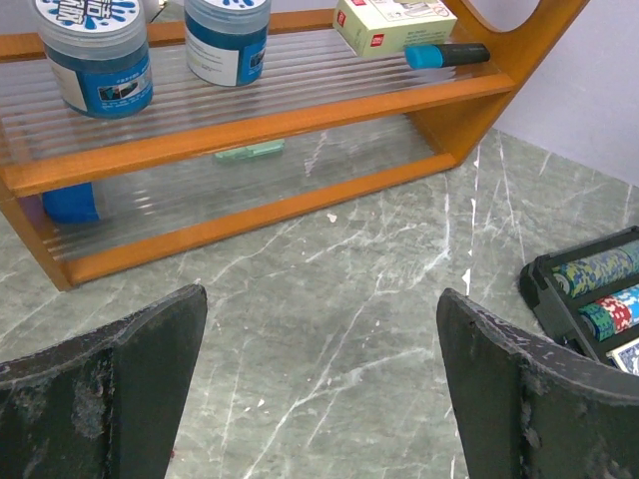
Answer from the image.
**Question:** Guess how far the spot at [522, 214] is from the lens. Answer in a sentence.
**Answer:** The camera is 0.588 metres from the spot at [522, 214].

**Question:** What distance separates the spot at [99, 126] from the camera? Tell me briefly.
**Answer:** About 0.321 metres.

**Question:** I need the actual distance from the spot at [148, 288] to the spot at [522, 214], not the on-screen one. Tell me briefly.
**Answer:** About 0.485 metres, straight-line.

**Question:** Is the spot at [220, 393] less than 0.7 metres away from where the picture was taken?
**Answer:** yes

